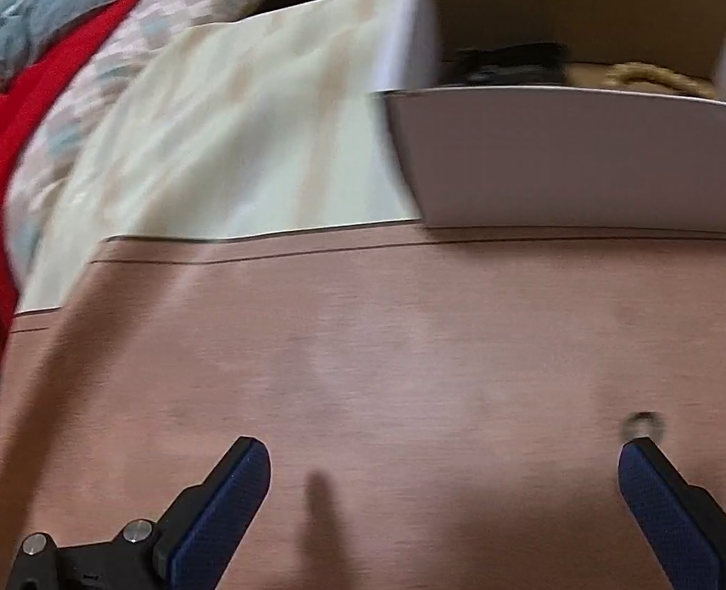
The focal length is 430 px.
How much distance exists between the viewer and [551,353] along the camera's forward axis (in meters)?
0.132

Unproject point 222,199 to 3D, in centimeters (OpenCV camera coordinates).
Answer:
(-6.9, -4.6, 19.5)

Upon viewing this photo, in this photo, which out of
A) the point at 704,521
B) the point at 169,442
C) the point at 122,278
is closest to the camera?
the point at 704,521

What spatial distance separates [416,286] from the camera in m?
0.156

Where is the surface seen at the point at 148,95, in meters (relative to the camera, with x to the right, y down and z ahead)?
(-0.176, -0.155, 0.280)

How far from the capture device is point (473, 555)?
4.41 inches

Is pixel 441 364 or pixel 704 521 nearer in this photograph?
pixel 704 521

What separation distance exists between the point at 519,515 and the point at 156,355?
158 millimetres

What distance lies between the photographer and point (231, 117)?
0.200 metres

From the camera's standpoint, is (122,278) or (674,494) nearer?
(674,494)

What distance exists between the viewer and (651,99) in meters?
0.086

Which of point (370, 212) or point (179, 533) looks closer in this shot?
point (179, 533)

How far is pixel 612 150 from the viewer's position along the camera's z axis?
0.352 feet

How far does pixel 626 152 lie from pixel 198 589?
0.522 ft

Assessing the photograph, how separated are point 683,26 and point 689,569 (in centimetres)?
24.1

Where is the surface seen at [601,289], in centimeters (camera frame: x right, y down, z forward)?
(8.5, -0.3, 13.6)

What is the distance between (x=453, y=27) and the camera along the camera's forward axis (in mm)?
185

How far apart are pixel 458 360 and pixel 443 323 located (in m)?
0.015

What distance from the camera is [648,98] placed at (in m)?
0.086

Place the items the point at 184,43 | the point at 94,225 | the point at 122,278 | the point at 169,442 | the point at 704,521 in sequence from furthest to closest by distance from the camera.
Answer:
the point at 184,43 > the point at 94,225 > the point at 122,278 > the point at 169,442 > the point at 704,521

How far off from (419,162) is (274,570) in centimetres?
14.6

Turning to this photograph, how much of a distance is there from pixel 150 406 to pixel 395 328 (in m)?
0.112

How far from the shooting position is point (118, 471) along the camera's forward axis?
157 mm
